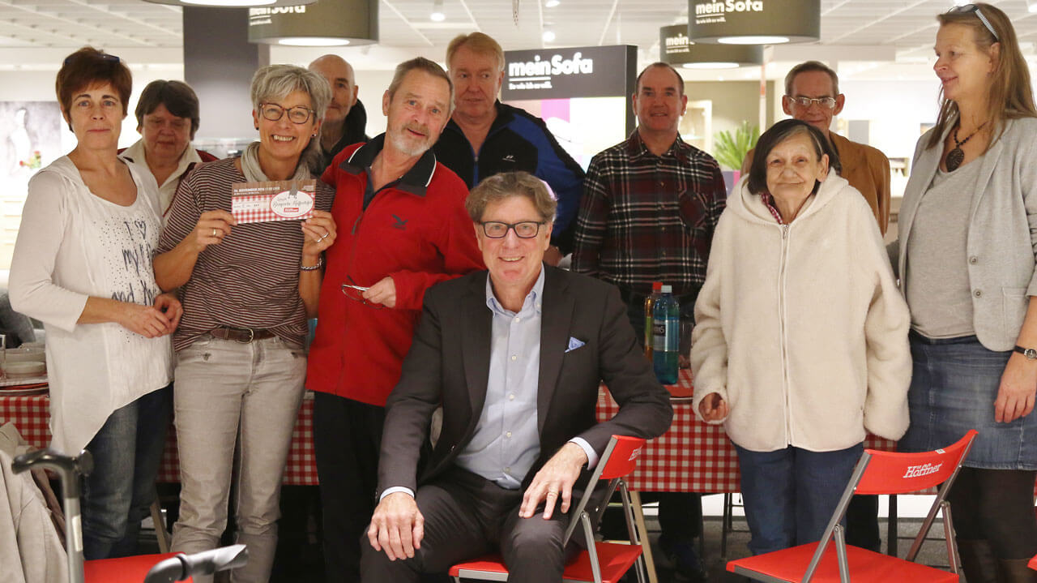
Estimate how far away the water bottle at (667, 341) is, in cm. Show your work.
Edges: (666, 285), (666, 385)
Actual size ≈ 34.0 cm
Size in pixels = 385 − 285 = 100 px
Focal length ≈ 980 px
Distance from the camera = focal length × actual size ÷ size in pixels = 980 × 34.0 ÷ 100 = 333.2 cm
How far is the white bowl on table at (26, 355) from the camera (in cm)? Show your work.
Edges: (3, 355), (45, 353)
Actual size ≈ 14.3 cm
Size in pixels = √((45 − 3)² + (355 − 353)²) = 42 px
Distance from the camera = focal length × actual size ÷ size in pixels = 980 × 14.3 ÷ 42 = 333.7 cm
